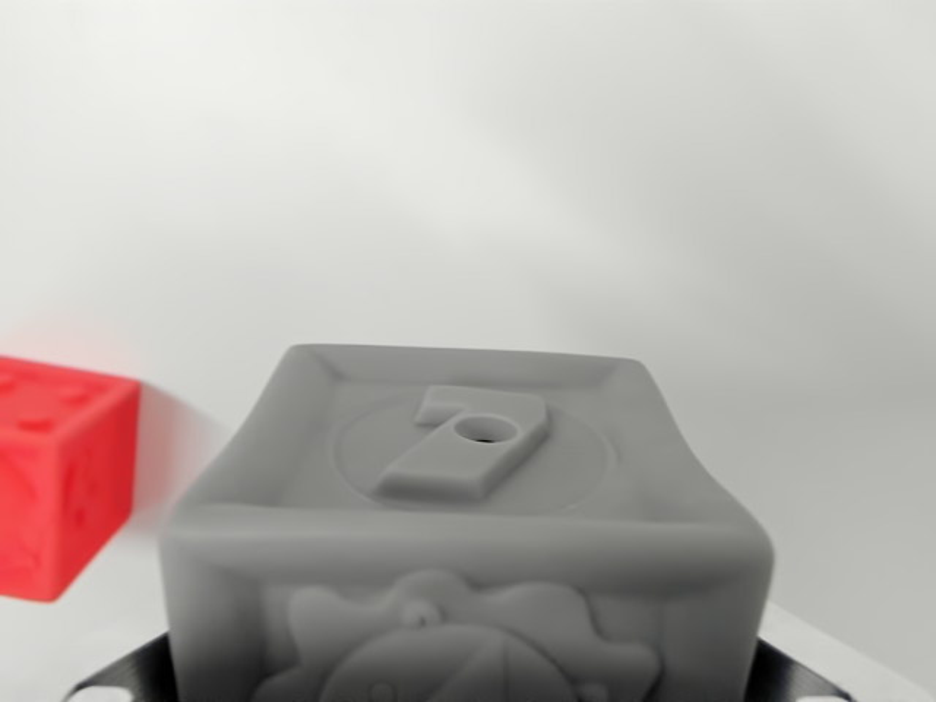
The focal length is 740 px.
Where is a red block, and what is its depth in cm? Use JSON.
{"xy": [66, 420], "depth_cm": 22.0}
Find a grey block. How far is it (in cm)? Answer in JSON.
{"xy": [462, 493], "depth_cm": 7.8}
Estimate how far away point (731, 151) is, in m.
0.23
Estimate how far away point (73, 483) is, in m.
0.22
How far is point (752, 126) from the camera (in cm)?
23.3
